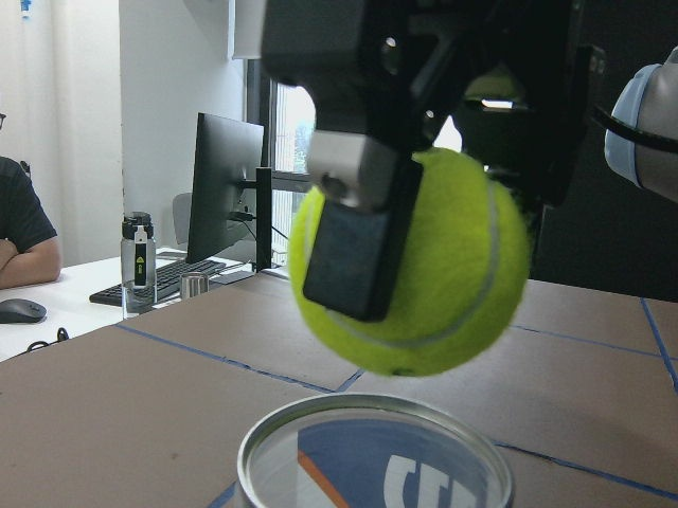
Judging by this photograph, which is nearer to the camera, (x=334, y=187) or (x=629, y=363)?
(x=334, y=187)

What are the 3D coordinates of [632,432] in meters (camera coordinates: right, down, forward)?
(0.338, 0.202, 0.565)

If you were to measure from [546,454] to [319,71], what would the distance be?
0.511 meters

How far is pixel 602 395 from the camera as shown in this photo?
652 mm

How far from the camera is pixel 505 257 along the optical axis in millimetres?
169

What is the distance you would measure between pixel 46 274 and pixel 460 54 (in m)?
1.376

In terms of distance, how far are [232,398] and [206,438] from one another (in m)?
0.084

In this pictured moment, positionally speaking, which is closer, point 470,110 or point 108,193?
point 470,110

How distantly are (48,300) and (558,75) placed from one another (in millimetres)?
1244

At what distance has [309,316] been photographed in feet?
0.589

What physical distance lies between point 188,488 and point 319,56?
0.414m

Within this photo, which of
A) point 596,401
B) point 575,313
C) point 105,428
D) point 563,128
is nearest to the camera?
point 563,128

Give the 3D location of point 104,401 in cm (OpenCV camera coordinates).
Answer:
(-26.6, 16.4, 55.7)

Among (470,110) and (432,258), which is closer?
(432,258)

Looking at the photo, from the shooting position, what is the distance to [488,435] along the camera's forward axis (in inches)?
21.26

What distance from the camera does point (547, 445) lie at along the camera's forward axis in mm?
529

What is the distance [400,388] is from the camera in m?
0.636

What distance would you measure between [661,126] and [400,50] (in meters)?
0.249

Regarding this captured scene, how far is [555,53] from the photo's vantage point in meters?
0.177

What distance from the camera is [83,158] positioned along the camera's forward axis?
2.254 m

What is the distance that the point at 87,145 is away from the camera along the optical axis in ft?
7.322

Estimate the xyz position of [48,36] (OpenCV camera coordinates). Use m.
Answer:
(-1.302, -0.986, 2.190)

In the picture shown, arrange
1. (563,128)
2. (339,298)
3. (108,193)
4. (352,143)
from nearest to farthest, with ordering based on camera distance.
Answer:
(352,143) → (339,298) → (563,128) → (108,193)
